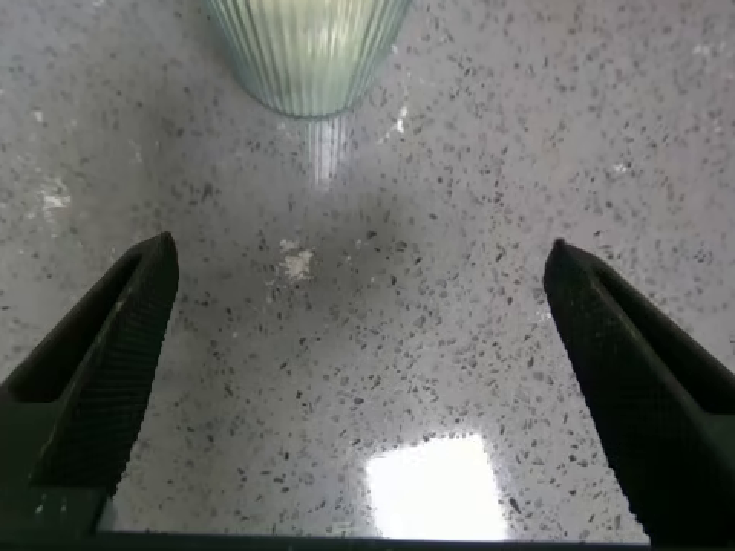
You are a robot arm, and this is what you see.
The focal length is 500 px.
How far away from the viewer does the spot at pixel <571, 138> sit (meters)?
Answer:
0.232 meters
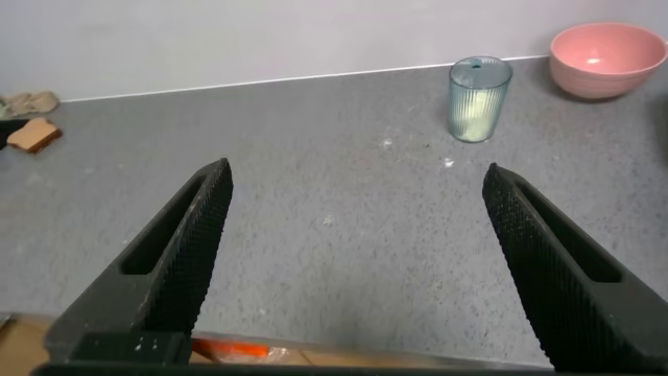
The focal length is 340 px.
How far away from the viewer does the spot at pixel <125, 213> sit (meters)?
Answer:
0.599 meters
